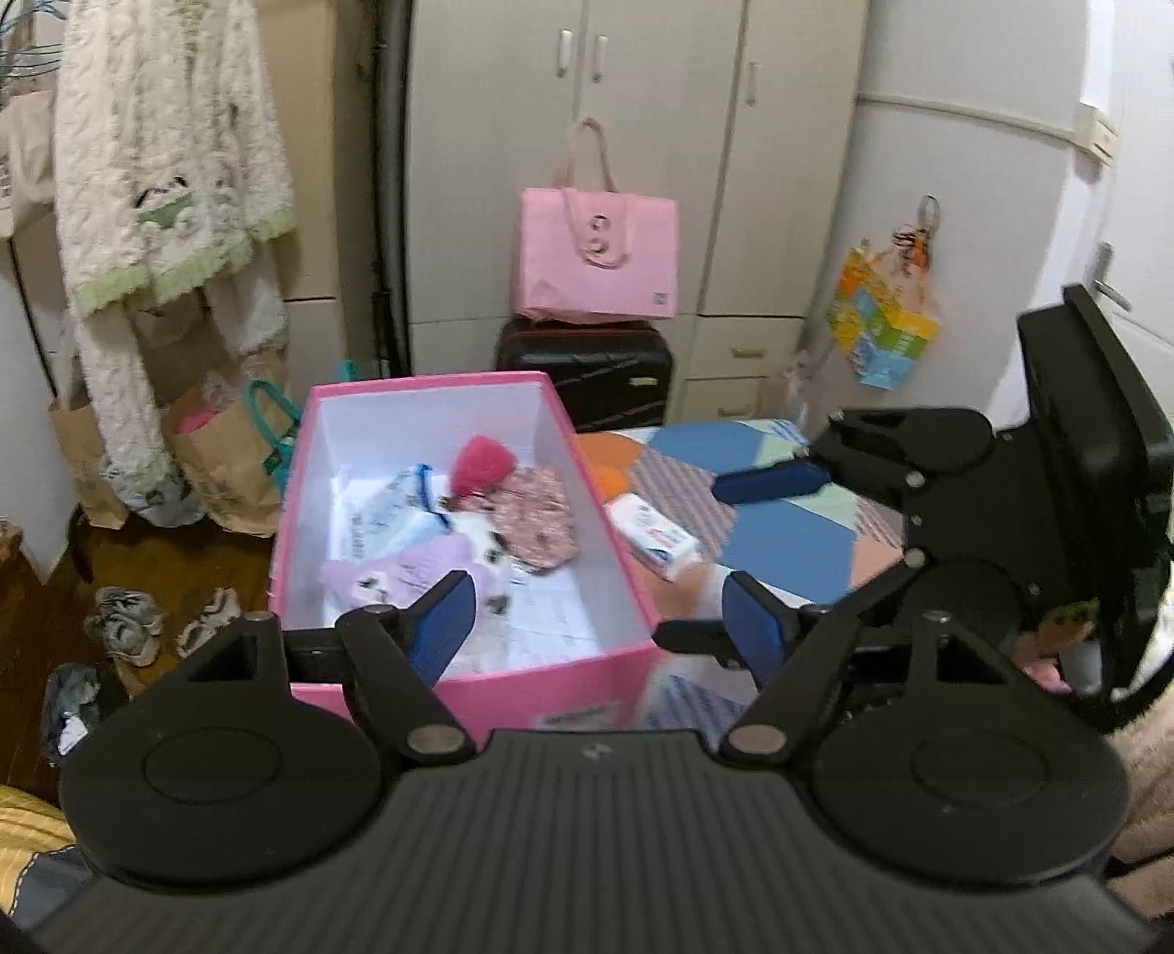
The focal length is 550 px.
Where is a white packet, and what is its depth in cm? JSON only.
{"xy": [657, 536], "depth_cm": 44.8}
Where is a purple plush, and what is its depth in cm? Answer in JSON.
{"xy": [397, 577], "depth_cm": 31.1}
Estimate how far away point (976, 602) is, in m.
0.13
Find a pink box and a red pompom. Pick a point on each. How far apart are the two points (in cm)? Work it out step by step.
Pink box: at (529, 687), depth ≈ 24.9 cm
Red pompom: at (481, 459), depth ≈ 46.7 cm
Gap in the image plane ≈ 12.6 cm
Depth gap = 46.7 − 24.9 = 21.8 cm
Distance = √(gap in the image plane² + depth gap²) = √(12.6² + 21.8²) = 25.2 cm
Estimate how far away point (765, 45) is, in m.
0.91
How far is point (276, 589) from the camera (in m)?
0.25
